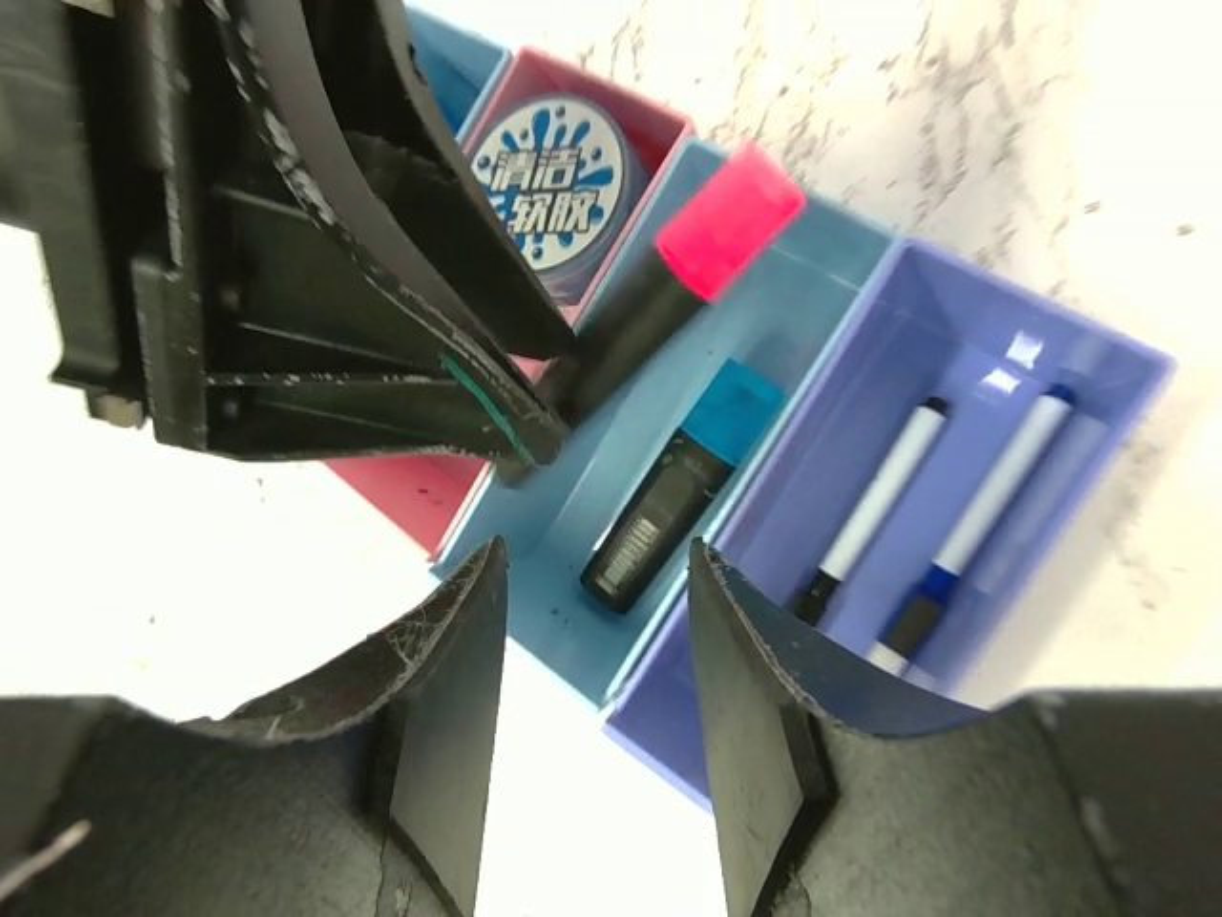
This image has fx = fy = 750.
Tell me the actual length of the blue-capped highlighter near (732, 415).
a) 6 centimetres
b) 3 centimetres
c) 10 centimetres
c
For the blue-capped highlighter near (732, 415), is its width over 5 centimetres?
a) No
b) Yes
a
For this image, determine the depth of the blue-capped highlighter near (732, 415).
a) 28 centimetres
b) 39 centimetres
a
